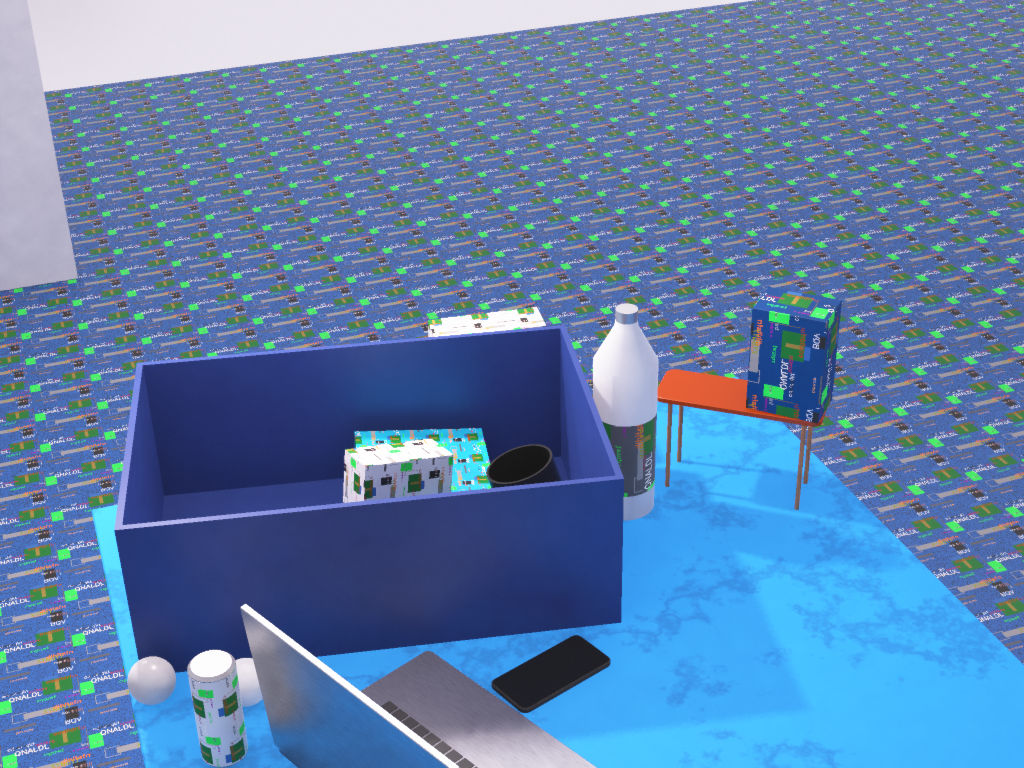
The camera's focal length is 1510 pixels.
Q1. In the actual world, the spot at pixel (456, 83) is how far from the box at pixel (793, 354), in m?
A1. Around 4.28 meters

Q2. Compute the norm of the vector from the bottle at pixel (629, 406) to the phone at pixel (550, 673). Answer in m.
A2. Around 0.39 meters

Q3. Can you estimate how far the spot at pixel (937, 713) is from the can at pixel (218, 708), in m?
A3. Around 0.83 meters

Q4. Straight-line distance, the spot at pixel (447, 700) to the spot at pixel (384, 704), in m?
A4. Around 0.07 meters

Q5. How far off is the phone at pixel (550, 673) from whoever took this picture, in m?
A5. Around 1.83 meters

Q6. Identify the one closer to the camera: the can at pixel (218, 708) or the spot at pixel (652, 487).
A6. The can at pixel (218, 708)

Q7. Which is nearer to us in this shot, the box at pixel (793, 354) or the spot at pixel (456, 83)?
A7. The box at pixel (793, 354)

